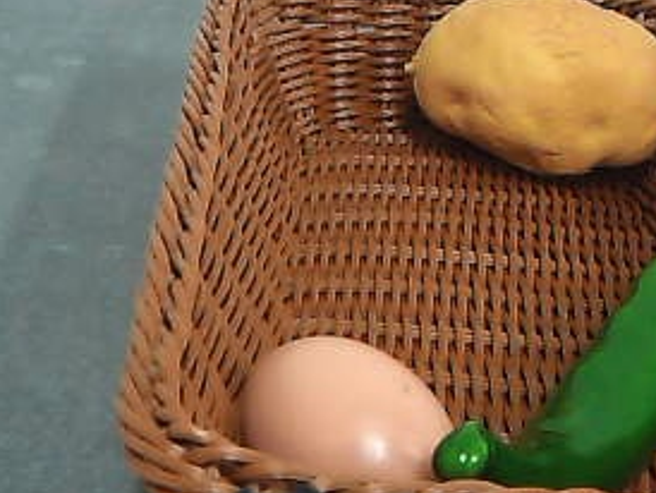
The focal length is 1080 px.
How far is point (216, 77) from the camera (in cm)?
34.9
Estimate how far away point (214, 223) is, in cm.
29.1
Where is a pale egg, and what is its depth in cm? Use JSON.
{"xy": [343, 410], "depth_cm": 24.4}
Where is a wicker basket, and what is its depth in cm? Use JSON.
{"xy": [214, 161], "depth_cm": 30.7}
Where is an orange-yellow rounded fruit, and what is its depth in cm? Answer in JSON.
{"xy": [539, 77], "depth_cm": 37.5}
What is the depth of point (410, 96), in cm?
43.6
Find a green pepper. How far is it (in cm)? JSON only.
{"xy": [621, 379], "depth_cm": 27.2}
